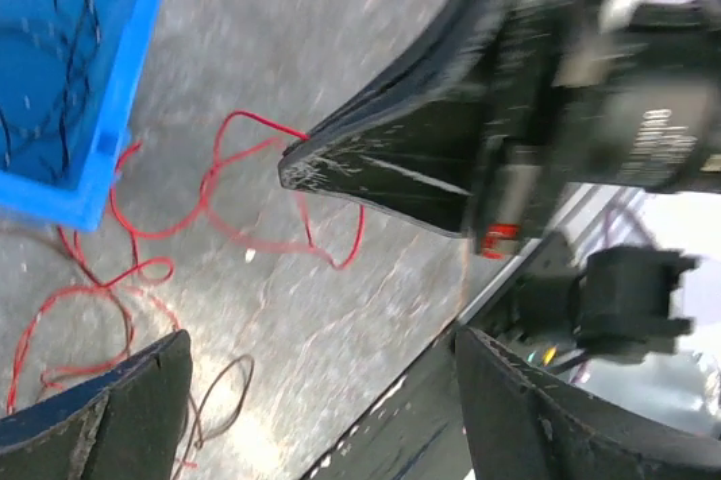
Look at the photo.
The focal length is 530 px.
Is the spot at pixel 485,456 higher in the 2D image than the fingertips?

No.

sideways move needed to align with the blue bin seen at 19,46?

16.8 centimeters left.

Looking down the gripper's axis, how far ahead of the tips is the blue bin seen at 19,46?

20.4 centimeters.

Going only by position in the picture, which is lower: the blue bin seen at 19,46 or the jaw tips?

The jaw tips.

